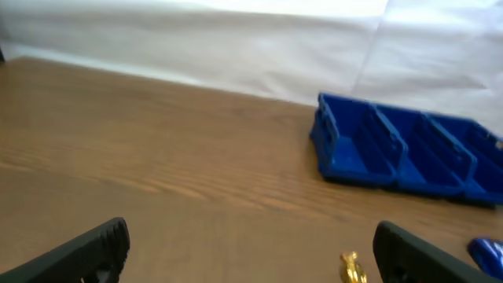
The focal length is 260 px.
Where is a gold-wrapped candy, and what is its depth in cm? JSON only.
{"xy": [351, 270], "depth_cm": 25.8}
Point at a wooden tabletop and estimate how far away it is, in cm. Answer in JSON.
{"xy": [157, 157], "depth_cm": 37.3}
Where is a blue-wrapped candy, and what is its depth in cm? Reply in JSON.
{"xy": [486, 253], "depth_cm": 29.0}
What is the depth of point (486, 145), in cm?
41.9
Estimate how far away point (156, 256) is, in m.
0.250
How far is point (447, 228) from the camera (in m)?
0.341
